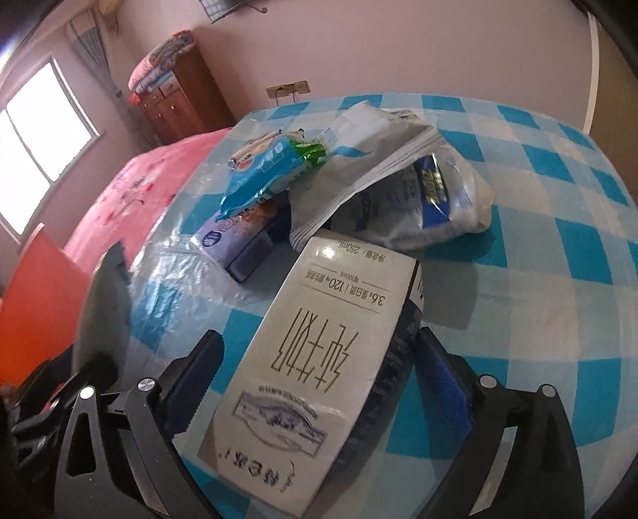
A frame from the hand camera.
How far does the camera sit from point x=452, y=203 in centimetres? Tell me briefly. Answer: Point x=452, y=203 appears at a camera distance of 10.0 centimetres.
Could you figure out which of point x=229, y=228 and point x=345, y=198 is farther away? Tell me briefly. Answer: Comparing how far point x=229, y=228 and point x=345, y=198 are from the camera, the farther is point x=229, y=228.
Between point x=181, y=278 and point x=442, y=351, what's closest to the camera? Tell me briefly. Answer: In the comparison between point x=181, y=278 and point x=442, y=351, the closer to the camera is point x=442, y=351.
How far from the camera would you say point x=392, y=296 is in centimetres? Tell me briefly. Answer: The camera sees point x=392, y=296 at a depth of 10.4 centimetres.
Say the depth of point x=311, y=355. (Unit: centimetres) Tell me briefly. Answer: The camera is separated from point x=311, y=355 by 9.5 centimetres.
